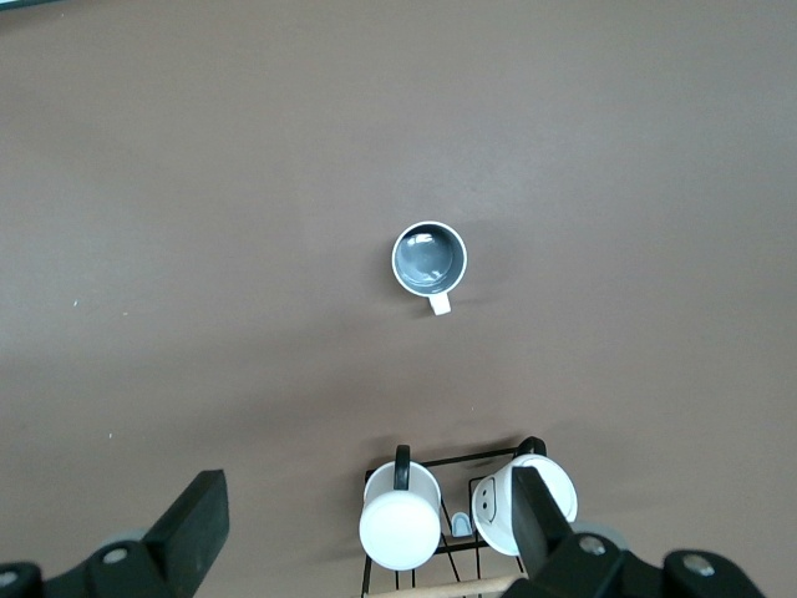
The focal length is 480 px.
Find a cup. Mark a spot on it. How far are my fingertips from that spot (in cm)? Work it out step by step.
Where the fingertips would meet: pixel (369, 476), depth ≈ 16.4 cm
Cup: pixel (430, 256), depth ≈ 58.7 cm
Forward = object depth − fingertip depth = 58.7 − 16.4 = 42.3 cm
Right of the fingertips ≈ 4.6 cm
Down from the fingertips ≈ -11.4 cm
Total distance = √(forward² + right² + down²) = √(42.3² + 4.6² + (-11.4)²) = 44.1 cm
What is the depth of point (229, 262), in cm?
61.9
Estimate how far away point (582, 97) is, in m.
0.588
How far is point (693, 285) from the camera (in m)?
0.616
